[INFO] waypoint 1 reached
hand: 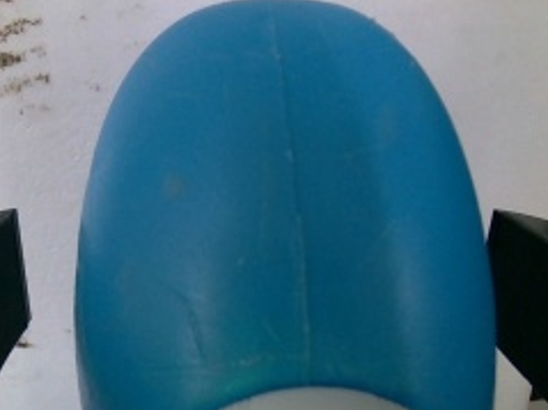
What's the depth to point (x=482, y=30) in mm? 210 millimeters
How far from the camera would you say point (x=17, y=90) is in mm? 194 millimeters
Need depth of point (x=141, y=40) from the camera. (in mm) 194 millimeters
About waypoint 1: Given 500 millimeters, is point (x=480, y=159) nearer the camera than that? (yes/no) yes
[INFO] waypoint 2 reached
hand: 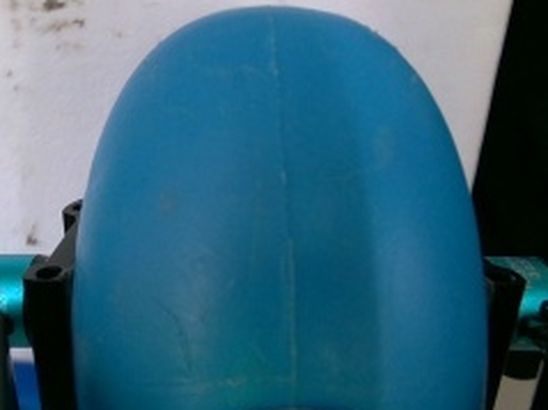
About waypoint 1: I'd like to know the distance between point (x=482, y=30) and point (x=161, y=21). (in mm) 126 millimeters
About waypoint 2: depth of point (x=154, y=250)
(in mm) 65 millimeters
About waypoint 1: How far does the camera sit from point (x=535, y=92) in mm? 220 millimeters
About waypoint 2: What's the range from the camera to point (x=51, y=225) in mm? 282 millimeters
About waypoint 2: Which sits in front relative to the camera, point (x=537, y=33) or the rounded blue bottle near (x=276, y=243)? the rounded blue bottle near (x=276, y=243)
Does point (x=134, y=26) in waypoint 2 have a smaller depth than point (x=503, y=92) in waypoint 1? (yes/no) no
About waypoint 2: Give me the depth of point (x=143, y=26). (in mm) 259 millimeters
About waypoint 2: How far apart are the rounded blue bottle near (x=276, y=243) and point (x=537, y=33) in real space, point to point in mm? 376 millimeters
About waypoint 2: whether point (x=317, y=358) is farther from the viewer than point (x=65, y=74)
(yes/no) no
